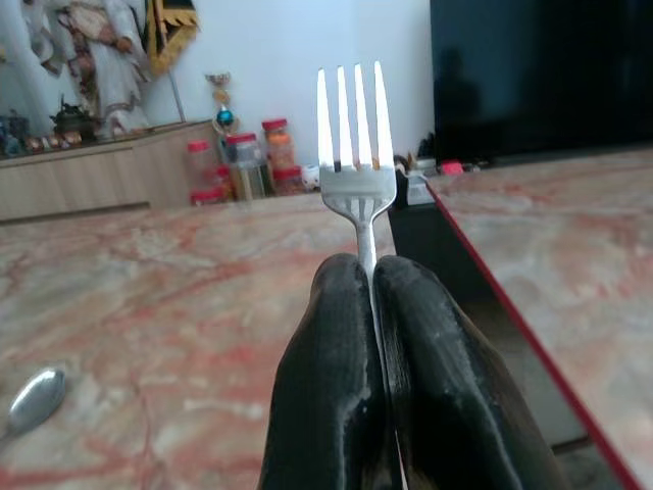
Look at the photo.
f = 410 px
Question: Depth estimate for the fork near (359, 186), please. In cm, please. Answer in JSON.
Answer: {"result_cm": 12.7}

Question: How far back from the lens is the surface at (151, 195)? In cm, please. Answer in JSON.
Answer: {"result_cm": 117.7}

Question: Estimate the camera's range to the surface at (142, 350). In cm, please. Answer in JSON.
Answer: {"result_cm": 43.2}

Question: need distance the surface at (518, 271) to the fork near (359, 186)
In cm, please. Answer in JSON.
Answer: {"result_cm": 42.4}

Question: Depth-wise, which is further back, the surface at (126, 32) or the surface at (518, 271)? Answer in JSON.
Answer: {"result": "surface at (126, 32)"}

